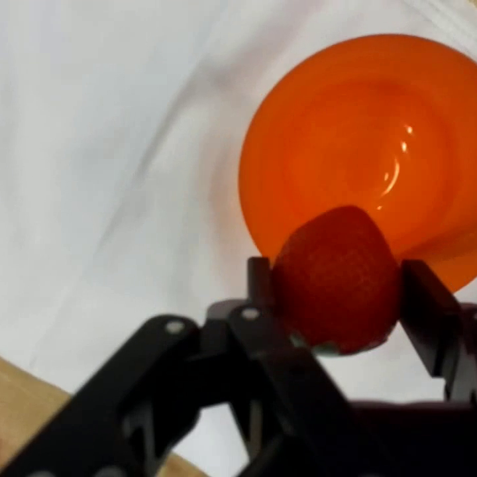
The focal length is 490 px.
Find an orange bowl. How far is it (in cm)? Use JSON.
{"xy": [377, 119], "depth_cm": 22.4}
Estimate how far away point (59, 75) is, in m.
0.252
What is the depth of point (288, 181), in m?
0.226
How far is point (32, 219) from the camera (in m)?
0.277
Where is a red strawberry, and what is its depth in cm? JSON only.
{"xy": [338, 268], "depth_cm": 15.3}
